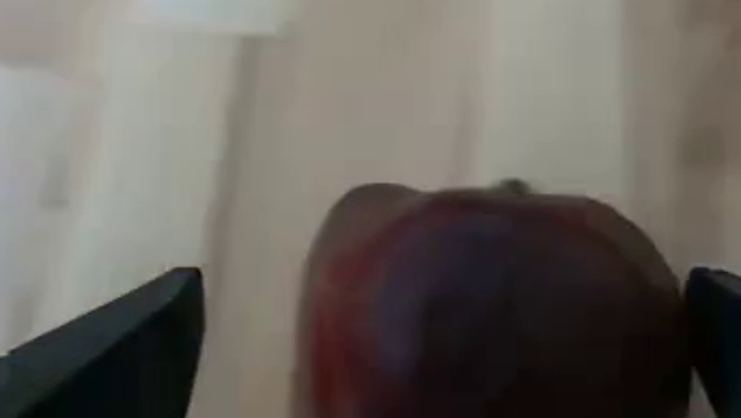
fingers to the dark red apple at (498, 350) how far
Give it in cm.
Approx. 2.1 cm
